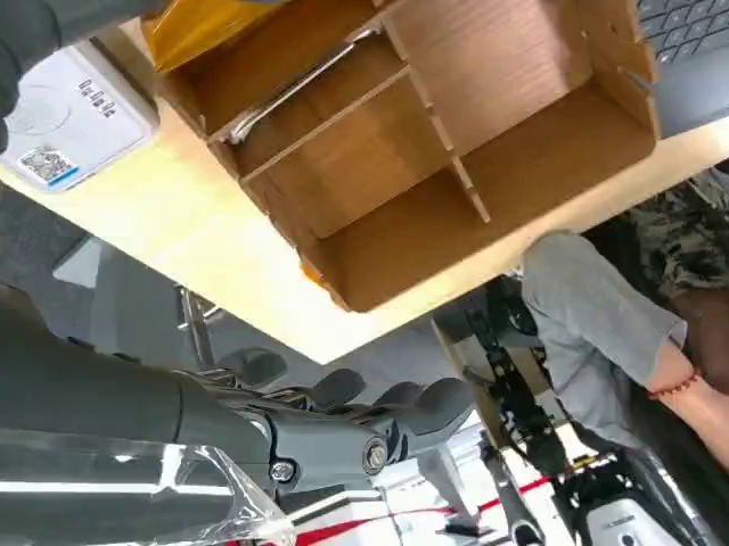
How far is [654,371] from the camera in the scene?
1.737 ft

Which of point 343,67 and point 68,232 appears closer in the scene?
point 343,67

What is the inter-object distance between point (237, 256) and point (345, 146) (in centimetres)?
18.6

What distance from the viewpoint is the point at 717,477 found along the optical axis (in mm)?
587

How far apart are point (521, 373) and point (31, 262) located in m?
1.693

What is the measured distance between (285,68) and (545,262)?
45.9 centimetres

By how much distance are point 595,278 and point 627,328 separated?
6.3 cm

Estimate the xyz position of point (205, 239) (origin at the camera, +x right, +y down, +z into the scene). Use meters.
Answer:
(-0.132, -0.028, 0.400)

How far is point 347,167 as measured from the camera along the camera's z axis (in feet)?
0.984

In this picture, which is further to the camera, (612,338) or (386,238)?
(612,338)

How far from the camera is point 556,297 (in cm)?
58.8

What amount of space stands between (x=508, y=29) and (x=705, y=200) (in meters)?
0.658

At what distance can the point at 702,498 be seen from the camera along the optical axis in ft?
1.968

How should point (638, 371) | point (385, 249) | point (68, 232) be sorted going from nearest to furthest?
point (385, 249) → point (638, 371) → point (68, 232)

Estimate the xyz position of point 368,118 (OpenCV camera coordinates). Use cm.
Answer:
(0.2, -8.8, 28.3)

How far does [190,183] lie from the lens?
1.141 ft

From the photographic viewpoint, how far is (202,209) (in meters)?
0.373

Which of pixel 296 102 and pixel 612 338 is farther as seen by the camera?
pixel 612 338

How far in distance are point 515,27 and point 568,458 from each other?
1754 millimetres

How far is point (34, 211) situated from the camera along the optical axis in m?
1.175

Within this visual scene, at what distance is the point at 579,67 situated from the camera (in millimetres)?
296

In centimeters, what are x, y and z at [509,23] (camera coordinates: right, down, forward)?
(7.7, -13.5, 27.1)

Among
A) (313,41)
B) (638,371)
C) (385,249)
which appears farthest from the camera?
(638,371)
